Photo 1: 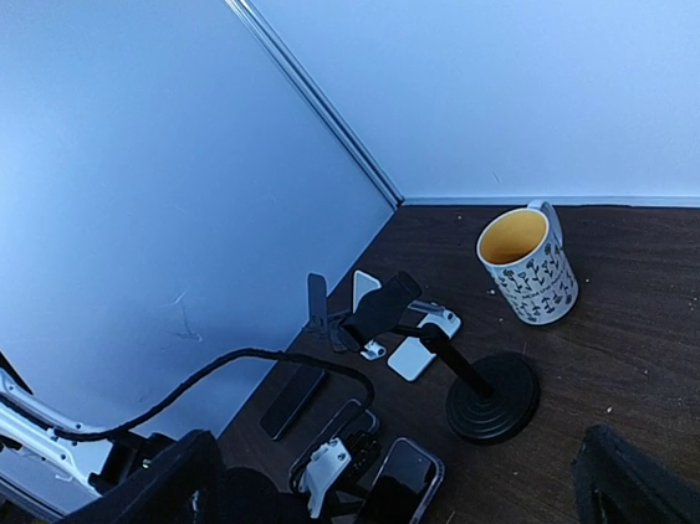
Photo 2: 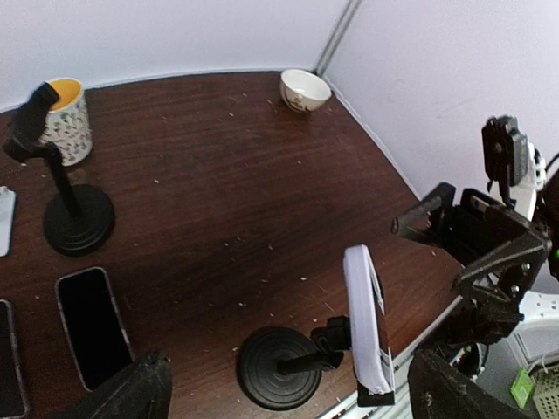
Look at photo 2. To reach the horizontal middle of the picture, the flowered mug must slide right.
